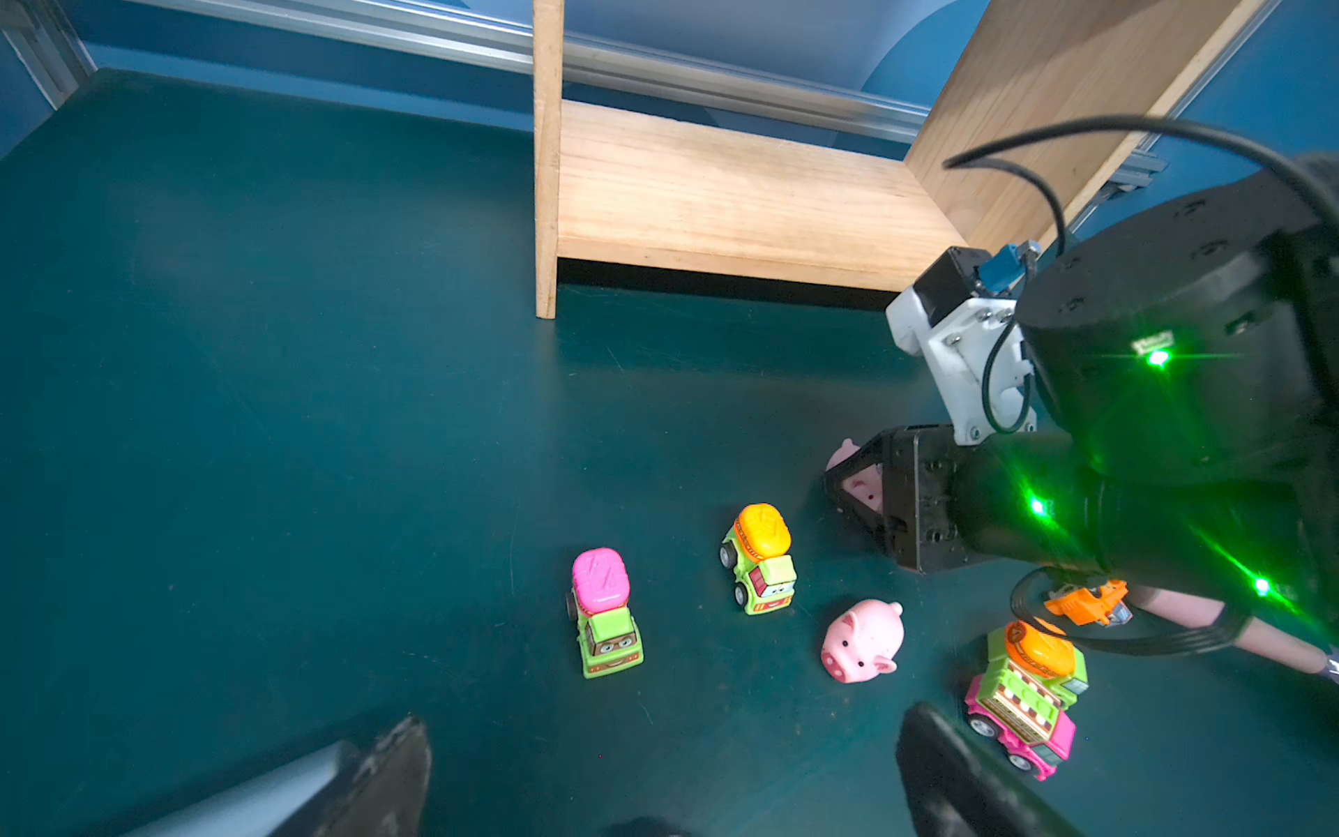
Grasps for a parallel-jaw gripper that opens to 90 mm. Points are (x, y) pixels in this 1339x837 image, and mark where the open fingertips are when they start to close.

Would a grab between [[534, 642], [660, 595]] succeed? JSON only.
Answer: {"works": true}

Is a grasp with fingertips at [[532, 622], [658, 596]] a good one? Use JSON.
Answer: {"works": true}

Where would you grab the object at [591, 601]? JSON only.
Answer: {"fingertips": [[554, 629], [645, 609]]}

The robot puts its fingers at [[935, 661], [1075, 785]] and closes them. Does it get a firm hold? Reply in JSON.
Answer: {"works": true}

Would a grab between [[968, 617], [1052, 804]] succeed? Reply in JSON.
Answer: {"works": false, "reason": "blocked"}

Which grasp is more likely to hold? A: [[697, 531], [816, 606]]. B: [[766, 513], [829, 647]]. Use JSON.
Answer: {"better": "A", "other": "slips"}

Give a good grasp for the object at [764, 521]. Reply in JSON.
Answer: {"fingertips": [[730, 502], [789, 635]]}

